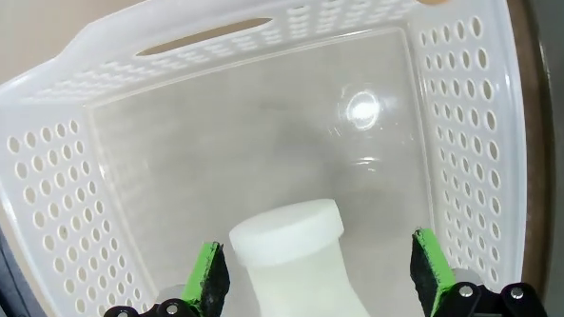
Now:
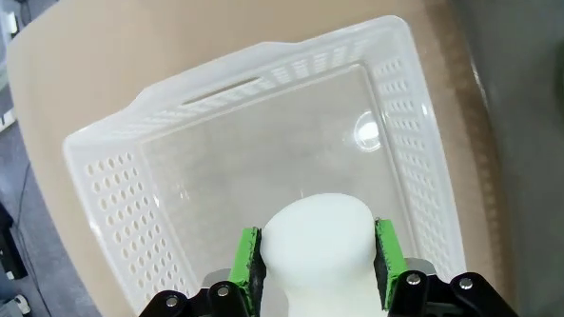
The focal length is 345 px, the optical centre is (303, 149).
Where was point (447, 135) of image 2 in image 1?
hidden
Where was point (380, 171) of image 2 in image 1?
[409, 171]
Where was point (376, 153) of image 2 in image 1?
[407, 146]
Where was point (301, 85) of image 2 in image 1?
[317, 44]
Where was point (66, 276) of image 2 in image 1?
hidden
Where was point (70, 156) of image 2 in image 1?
out of view
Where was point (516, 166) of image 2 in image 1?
[561, 177]
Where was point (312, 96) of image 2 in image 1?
[330, 61]
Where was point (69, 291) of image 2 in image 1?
hidden
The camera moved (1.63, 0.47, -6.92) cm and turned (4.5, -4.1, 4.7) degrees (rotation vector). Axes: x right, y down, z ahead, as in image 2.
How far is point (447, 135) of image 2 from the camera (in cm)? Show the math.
Same point in image 1: hidden, so can't triangulate
Depth ≈ 24.3 cm
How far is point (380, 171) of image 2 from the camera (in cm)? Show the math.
Same point in image 1: (409, 171)
Lens distortion: small
With the camera's turn undone = (409, 171) rotated by (-4.5, 4.1, -4.7) degrees = (440, 189)
Shift in x = 440 - 380 = 60 px
Pixels from centre = 440 - 303 = 137 px
Depth = (focal length × move right - pixels from centre × move ahead) / shift = (345 × 1.63 - 137 × (-6.92)) / 60 = (562.35 - (-948.04)) / 60 = 1510.39 / 60 = 25.2 cm
